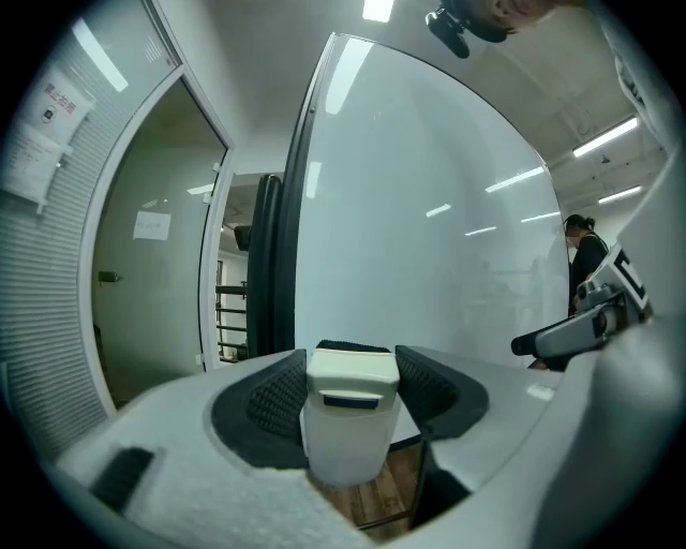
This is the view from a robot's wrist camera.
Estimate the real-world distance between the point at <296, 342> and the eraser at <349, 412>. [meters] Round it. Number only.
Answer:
0.08
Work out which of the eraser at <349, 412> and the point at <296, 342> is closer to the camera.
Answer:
eraser at <349, 412>
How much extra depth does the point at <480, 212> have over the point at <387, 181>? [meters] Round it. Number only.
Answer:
0.03
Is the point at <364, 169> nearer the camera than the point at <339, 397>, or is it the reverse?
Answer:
point at <339, 397>
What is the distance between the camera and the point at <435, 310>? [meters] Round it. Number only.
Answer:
0.17
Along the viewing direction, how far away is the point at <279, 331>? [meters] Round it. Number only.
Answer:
0.13
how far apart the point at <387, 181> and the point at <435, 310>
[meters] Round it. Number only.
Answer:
0.16
